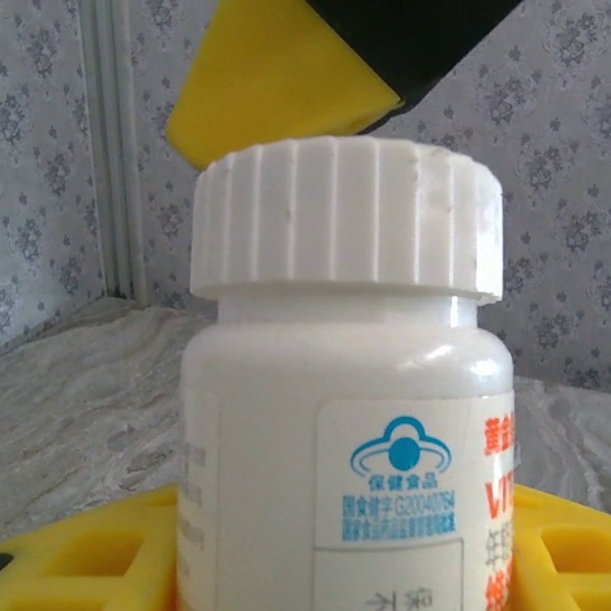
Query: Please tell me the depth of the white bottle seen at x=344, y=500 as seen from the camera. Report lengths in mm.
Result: 49 millimeters
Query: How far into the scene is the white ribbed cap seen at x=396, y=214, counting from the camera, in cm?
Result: 5 centimeters
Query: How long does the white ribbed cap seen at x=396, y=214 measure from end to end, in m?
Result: 0.04 meters
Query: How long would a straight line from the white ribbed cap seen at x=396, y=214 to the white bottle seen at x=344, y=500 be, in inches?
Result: 1 inch
